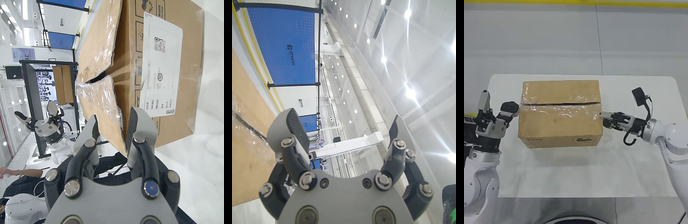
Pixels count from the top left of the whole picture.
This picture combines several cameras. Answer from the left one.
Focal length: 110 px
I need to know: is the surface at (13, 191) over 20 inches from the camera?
yes
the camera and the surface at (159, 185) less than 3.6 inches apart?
yes
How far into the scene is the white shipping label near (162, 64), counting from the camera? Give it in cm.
around 13.8 centimetres
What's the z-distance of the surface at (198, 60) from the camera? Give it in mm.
around 169 millimetres
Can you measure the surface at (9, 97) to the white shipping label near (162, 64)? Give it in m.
around 5.685 metres
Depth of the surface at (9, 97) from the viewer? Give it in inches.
around 162.0 inches
